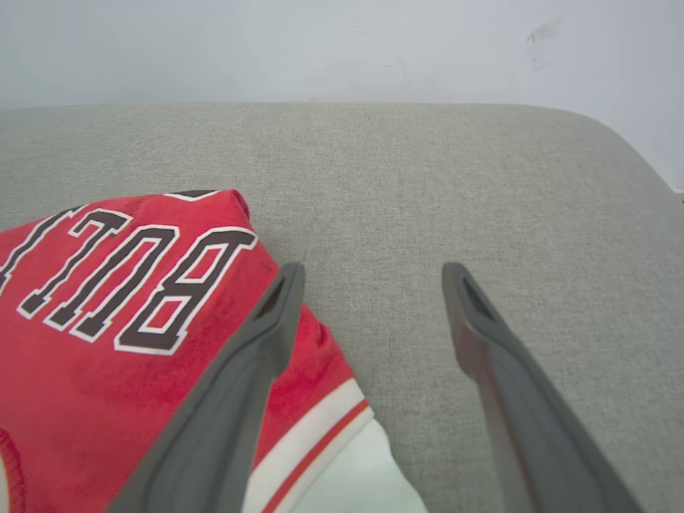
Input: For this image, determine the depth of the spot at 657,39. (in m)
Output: 0.473 metres
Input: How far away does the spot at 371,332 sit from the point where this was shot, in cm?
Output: 19.4 centimetres
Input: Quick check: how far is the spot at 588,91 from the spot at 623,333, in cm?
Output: 53.6 centimetres
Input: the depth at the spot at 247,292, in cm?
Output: 15.7 centimetres
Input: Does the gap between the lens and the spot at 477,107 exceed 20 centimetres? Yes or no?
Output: Yes
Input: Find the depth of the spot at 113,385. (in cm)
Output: 14.4 centimetres
